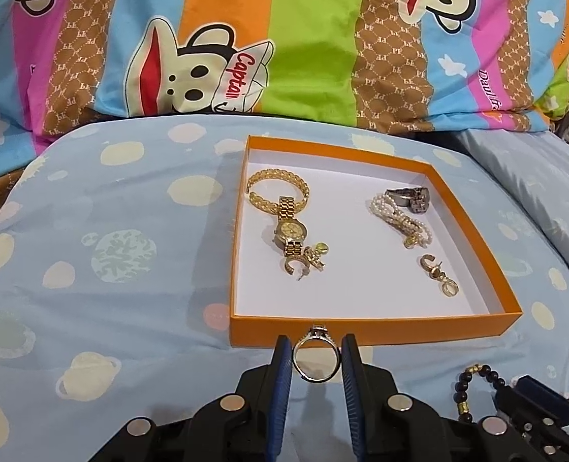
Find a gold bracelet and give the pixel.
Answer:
(278,187)

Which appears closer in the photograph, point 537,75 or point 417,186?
point 417,186

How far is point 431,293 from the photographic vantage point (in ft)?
0.729

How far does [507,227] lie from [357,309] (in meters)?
0.264

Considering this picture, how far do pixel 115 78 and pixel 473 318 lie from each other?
504 mm

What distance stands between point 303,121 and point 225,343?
13.40 inches

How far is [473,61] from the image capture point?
0.483 metres

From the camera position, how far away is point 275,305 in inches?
7.76

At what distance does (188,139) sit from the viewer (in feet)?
1.117

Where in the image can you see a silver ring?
(315, 362)

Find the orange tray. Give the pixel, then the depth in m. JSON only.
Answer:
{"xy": [366, 330], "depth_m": 0.167}

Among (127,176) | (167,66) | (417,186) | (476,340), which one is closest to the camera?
(476,340)

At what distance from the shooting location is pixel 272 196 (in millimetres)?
281

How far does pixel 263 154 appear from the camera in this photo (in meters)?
0.313

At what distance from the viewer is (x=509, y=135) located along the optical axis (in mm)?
501

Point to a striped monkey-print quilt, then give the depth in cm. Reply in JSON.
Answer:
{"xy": [264, 24], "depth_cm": 39.6}

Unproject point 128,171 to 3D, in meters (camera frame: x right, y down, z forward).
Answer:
(-0.156, -0.062, 0.281)

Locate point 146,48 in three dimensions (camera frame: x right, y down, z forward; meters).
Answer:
(-0.199, -0.260, 0.357)

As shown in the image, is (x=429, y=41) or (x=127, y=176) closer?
(x=127, y=176)

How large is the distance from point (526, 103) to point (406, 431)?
0.800 metres

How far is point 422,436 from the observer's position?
56 mm
